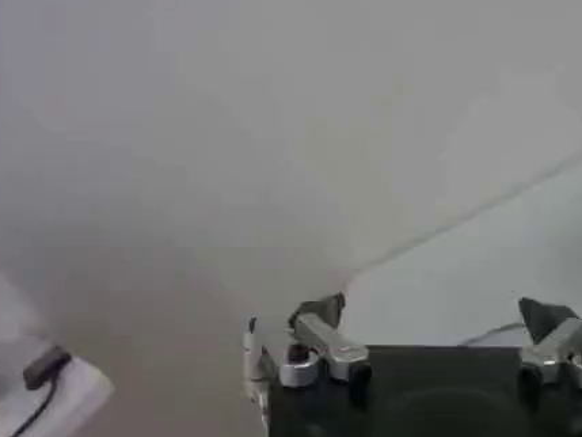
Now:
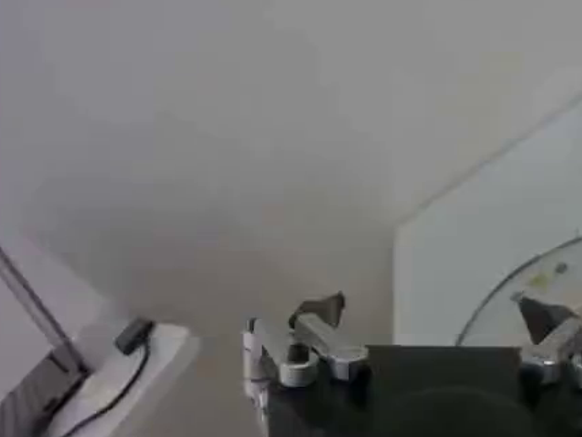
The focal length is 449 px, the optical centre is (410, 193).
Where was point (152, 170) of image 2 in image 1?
[111, 188]
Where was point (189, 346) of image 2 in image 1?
[100, 389]
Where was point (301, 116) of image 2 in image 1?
[272, 157]
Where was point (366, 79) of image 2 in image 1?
[342, 131]
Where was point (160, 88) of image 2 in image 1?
[134, 110]
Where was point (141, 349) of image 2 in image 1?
[48, 386]
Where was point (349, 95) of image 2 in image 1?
[322, 144]
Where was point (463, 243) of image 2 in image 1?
[412, 309]
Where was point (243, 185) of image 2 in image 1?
[202, 216]
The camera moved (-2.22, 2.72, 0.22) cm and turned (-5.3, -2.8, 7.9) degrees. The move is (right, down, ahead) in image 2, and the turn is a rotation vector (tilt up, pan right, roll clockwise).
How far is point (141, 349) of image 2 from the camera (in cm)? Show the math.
In image 1: (48, 386)
Lens distortion: small
Corrected for the turn = (48, 386) rotated by (5.3, 2.8, -7.9) degrees = (120, 375)
Disparity in y = 375 - 349 = 26 px
Pixels from centre = 375 - 193 = 182 px
Depth = (focal length × move down - pixels from centre × move ahead) / disparity = (449 × 2.72 - 182 × 0.22) / 26 = (1221.28 - 40.04) / 26 = 1181.24 / 26 = 45.4 cm
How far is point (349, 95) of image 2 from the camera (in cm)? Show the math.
In image 1: (322, 144)
Lens distortion: small
Corrected for the turn = (322, 144) rotated by (5.3, 2.8, -7.9) degrees = (335, 113)
Disparity in y = 113 - 95 = 18 px
Pixels from centre = 113 - 193 = -80 px
Depth = (focal length × move down - pixels from centre × move ahead) / disparity = (449 × 2.72 - (-80) × 0.22) / 18 = (1221.28 - (-17.6)) / 18 = 1238.88 / 18 = 68.8 cm
